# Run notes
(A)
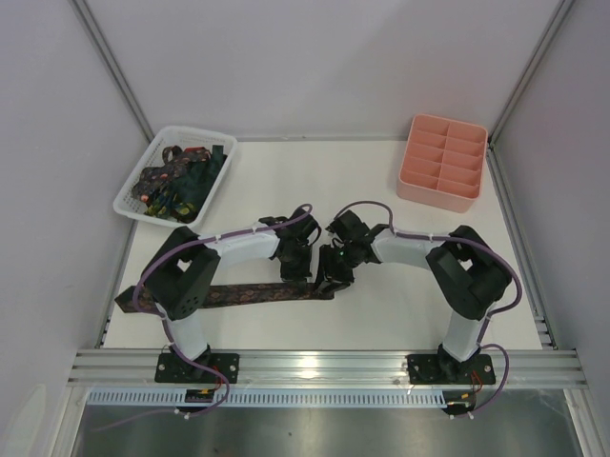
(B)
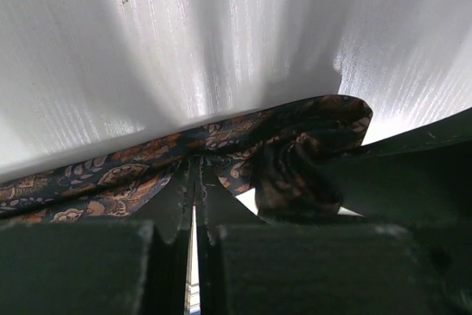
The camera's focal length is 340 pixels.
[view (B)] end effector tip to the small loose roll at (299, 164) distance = 43 mm
